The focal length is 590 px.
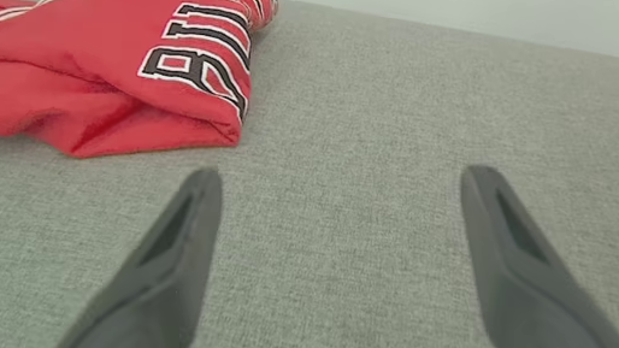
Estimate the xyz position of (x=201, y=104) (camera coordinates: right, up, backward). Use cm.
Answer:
(-5.0, 3.3, -27.6)

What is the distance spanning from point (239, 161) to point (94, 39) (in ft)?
0.323

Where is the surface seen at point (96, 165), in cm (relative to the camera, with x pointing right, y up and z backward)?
(-9.5, 0.4, -26.7)

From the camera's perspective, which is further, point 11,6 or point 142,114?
point 11,6

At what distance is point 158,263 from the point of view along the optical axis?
0.279 ft

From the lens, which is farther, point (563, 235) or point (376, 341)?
point (563, 235)

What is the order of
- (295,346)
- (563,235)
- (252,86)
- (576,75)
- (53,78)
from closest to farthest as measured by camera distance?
(295,346) < (563,235) < (53,78) < (252,86) < (576,75)

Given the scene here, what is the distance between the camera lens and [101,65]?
0.925 feet

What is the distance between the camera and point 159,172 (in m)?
0.264

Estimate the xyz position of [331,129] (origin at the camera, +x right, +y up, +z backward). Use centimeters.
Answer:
(1.1, 2.3, -29.8)

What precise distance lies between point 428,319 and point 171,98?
0.153 meters

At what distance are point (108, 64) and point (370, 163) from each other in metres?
0.134

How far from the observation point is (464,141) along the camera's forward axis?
298mm

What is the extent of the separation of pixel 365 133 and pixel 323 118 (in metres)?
0.024

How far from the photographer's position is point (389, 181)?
0.881 feet

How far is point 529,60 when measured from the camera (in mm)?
401

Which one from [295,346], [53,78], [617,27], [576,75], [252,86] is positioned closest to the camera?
[295,346]

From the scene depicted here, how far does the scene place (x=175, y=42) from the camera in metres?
0.302

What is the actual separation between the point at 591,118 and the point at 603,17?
31.2 centimetres

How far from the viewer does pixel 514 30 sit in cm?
60.2

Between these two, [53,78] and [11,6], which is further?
[11,6]

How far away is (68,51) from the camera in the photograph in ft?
0.933
